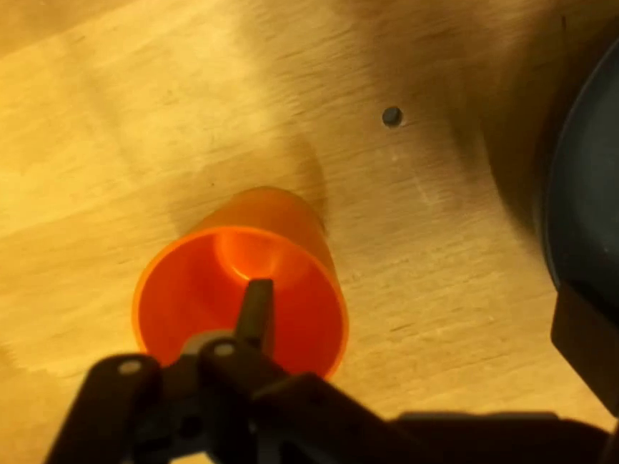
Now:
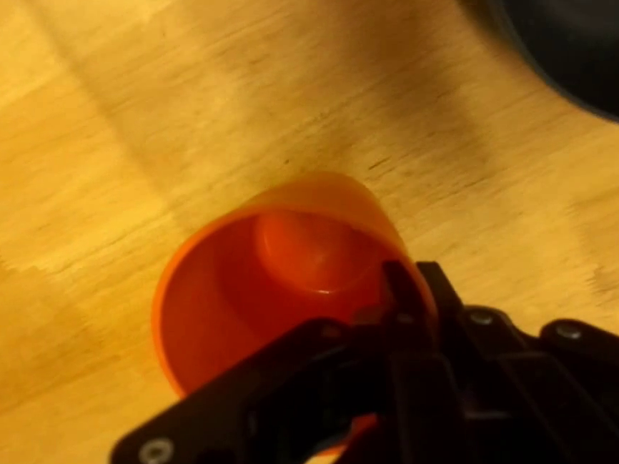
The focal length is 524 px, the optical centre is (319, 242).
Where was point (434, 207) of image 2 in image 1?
[449, 372]
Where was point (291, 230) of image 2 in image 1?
hidden
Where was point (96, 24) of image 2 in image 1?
[148, 165]
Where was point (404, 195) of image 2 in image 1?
[422, 358]
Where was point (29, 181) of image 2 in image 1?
[54, 293]
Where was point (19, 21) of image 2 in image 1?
[72, 151]
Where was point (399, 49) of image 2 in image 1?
[439, 231]
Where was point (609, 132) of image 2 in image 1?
out of view
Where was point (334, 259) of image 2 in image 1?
hidden
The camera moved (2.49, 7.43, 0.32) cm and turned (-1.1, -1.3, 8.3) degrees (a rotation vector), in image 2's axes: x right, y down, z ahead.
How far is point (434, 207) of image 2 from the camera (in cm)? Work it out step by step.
In image 1: (449, 372)
Lens distortion: small
With the camera's turn undone = (449, 372) rotated by (1.1, 1.3, -8.3) degrees = (478, 341)
Disparity in y = 341 - 207 = 134 px
Pixels from centre = 341 - 242 = 99 px
Depth = (focal length × move down - pixels from centre × move ahead) / disparity = (524 × 7.43 - 99 × 0.32) / 134 = (3893.32 - 31.68) / 134 = 3861.64 / 134 = 28.8 cm
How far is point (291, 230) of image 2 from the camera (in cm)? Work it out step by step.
In image 1: hidden, so can't triangulate
Depth by eye ≈ 22.1 cm
